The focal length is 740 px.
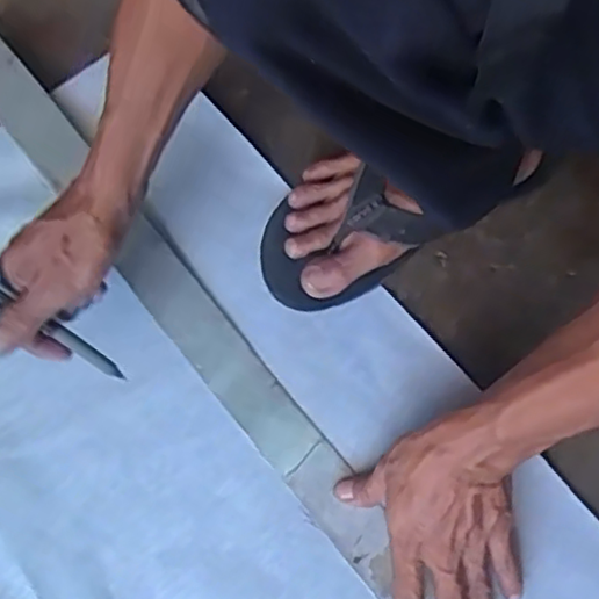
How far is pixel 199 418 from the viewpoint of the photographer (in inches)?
23.14

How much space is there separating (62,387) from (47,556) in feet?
0.448

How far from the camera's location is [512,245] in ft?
2.165

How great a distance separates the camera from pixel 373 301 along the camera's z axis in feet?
2.060

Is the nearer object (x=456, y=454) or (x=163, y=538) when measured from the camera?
(x=456, y=454)

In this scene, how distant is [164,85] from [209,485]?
0.292 m

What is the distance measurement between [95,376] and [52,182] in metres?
0.182

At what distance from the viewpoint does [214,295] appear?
0.633m

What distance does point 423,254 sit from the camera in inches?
25.55

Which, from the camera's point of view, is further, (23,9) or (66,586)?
(23,9)

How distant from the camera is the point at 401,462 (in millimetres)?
491

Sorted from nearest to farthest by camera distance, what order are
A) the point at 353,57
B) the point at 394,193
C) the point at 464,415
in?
the point at 353,57
the point at 464,415
the point at 394,193

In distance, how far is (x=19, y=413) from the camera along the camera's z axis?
588 millimetres

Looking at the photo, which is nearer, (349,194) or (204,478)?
(204,478)

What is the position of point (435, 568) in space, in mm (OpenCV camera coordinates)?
(94, 185, 486)

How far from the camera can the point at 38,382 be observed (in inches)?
23.61

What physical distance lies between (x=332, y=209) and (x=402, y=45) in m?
0.333

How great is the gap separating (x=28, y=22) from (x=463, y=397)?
546 mm

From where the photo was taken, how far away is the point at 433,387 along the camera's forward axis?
1.965 feet

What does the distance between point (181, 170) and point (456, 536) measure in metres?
0.387

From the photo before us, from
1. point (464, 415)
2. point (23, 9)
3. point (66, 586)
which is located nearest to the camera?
point (464, 415)

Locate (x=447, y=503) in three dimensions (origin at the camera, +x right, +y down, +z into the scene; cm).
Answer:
(9.8, 13.6, 47.6)

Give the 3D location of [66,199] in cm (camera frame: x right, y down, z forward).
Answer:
(-15.4, -6.4, 50.1)
